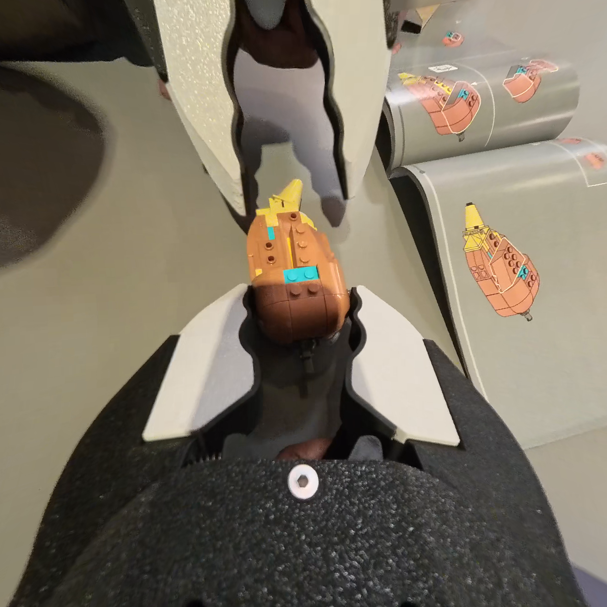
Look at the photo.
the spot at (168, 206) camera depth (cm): 17.1
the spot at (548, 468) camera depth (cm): 13.3
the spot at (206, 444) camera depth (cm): 6.4
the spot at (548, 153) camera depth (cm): 16.1
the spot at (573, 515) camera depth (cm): 12.7
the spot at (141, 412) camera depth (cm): 6.6
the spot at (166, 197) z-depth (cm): 17.3
